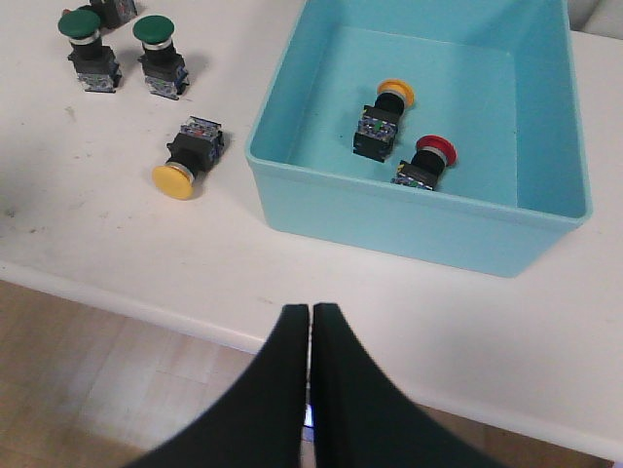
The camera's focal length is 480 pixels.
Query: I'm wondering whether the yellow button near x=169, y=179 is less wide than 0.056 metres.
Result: yes
